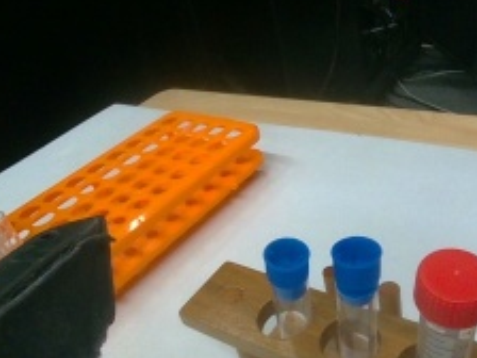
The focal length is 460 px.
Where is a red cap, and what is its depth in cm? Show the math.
Pixel: (454, 278)
Endpoints: (454, 250), (454, 327)
Apparent size = 327 − 250 = 77 px
Real size ≈ 2.1 cm
Distance = focal length × real size / apparent size = 460 × 2.1 / 77 = 12.5 cm
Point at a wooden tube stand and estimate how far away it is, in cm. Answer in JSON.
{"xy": [228, 310], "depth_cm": 19.5}
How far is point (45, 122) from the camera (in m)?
1.251
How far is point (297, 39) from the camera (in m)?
1.533
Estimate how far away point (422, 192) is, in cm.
36.9
